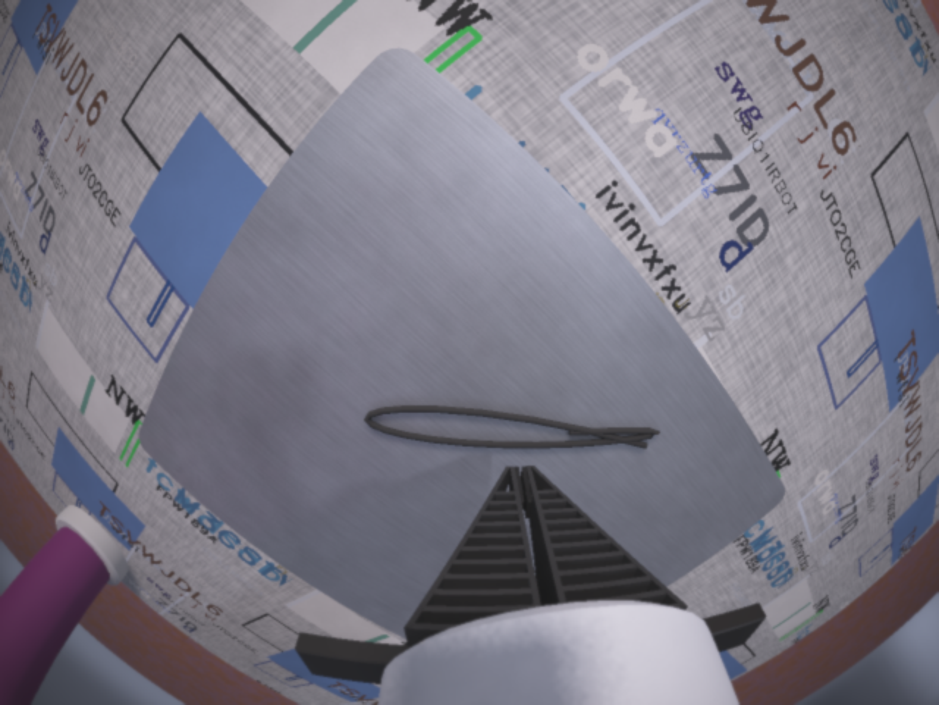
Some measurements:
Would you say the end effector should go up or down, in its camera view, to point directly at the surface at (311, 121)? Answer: up
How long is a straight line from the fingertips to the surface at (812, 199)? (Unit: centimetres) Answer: 18.5 cm
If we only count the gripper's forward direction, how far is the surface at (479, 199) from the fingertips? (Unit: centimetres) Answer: 3.7 cm
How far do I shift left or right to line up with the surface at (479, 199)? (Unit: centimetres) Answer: 1.5 cm left
